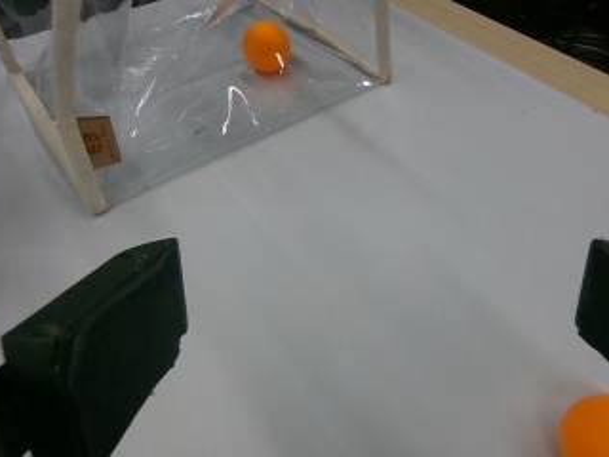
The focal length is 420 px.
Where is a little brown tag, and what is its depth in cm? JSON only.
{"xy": [96, 126], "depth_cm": 24.2}
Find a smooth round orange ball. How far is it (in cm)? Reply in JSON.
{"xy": [267, 40], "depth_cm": 34.3}
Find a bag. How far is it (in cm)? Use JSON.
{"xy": [145, 94], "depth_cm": 34.0}
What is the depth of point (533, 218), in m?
0.260
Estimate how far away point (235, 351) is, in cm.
20.5
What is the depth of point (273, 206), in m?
0.265
